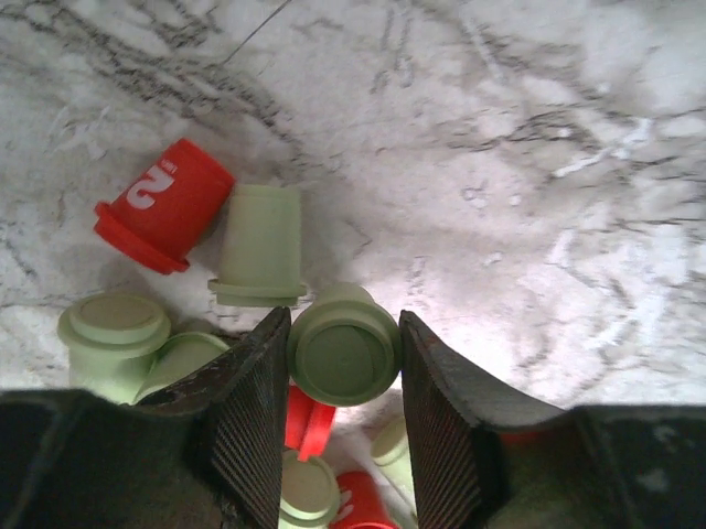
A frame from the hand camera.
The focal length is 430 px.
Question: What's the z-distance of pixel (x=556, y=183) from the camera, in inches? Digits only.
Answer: 7.3

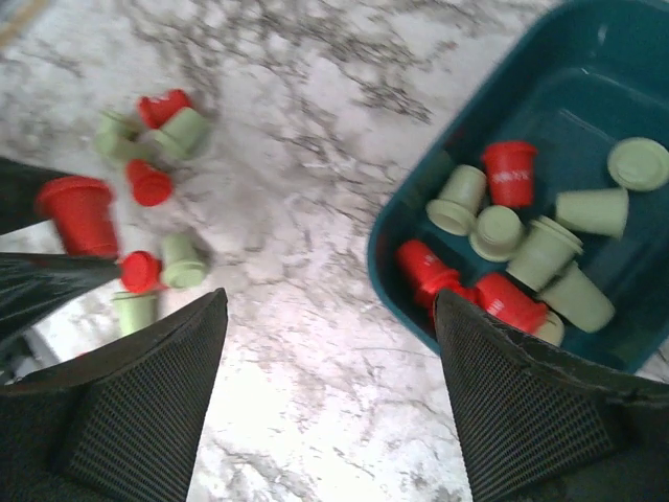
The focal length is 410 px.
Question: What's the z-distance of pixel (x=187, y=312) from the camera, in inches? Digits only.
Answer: 4.6

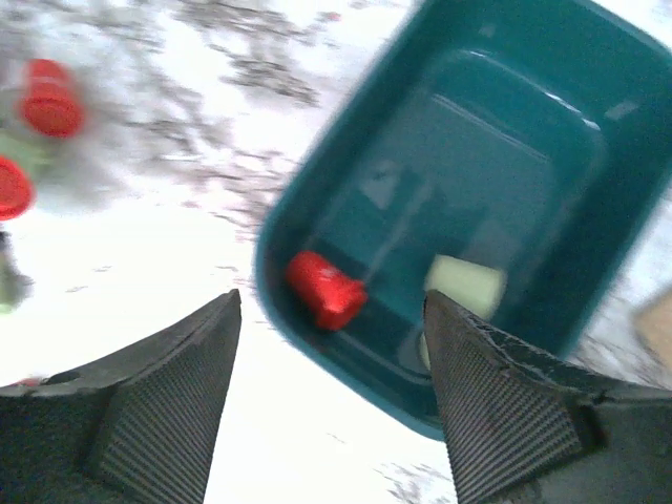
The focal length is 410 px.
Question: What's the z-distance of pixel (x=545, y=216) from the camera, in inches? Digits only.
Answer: 10.7

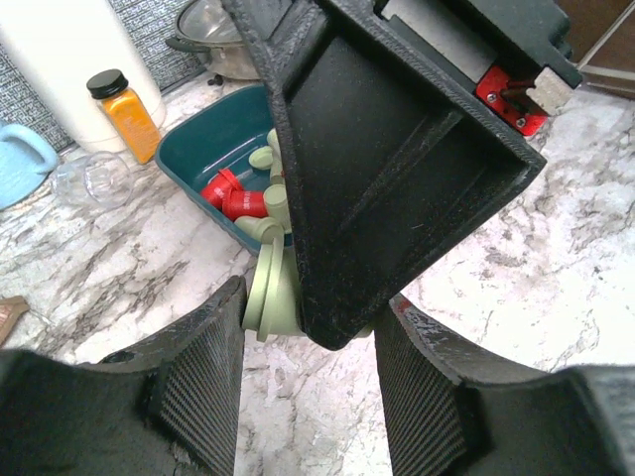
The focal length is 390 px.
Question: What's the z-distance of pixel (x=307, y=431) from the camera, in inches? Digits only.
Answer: 10.4

